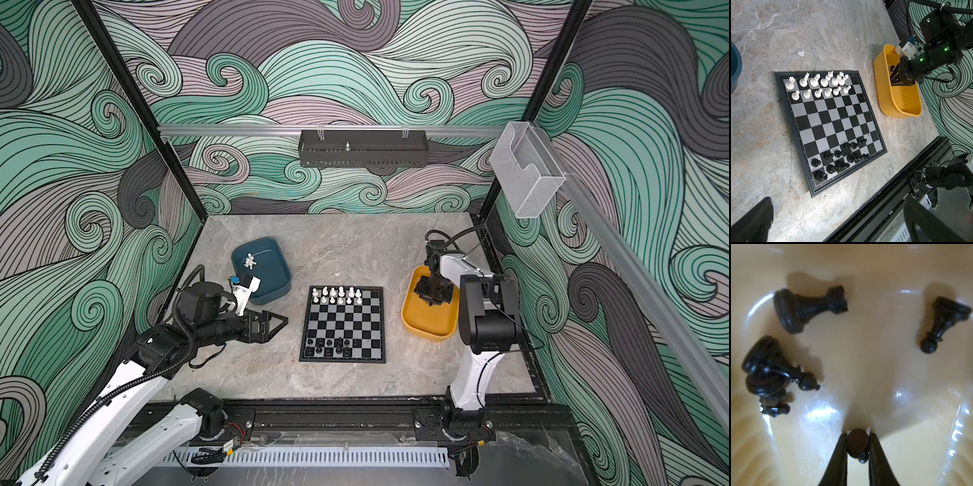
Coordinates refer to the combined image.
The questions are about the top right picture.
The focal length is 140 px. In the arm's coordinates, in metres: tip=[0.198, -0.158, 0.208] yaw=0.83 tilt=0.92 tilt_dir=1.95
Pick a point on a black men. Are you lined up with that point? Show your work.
Black men: at (838, 153)
Spot straight below the gripper: (784, 185)
Gap right in the image ≈ 0.107 m
Gap up in the image ≈ 0.060 m
Image right, in the arm's axes = (cos(yaw), sin(yaw)) = (cos(0.83), sin(0.83)) = (0.675, 0.738)
Image up, in the arm's axes = (-sin(yaw), cos(yaw)) = (-0.738, 0.675)
Move = gap right * image right + gap up * image up = 0.107 * (0.675, 0.738) + 0.060 * (-0.738, 0.675) = (0.028, 0.119) m
New position = tip + move = (0.198, -0.158) + (0.028, 0.119) = (0.226, -0.039) m
Length of the move = sqrt(0.028^2 + 0.119^2) = 0.122 m
Lined up (within 0.02 m)? 0.122 >= 0.02, so no
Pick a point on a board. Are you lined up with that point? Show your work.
Board: at (832, 117)
Spot straight below the gripper: (784, 185)
Gap right in the image ≈ 0.090 m
Gap up in the image ≈ 0.140 m
Image right, in the arm's axes = (cos(yaw), sin(yaw)) = (cos(0.83), sin(0.83)) = (0.675, 0.738)
Image up, in the arm's axes = (-sin(yaw), cos(yaw)) = (-0.738, 0.675)
Move = gap right * image right + gap up * image up = 0.090 * (0.675, 0.738) + 0.140 * (-0.738, 0.675) = (-0.043, 0.161) m
New position = tip + move = (0.198, -0.158) + (-0.043, 0.161) = (0.155, 0.003) m
Length of the move = sqrt((-0.043)^2 + 0.161^2) = 0.167 m
Lined up (within 0.02 m)? 0.167 >= 0.02, so no
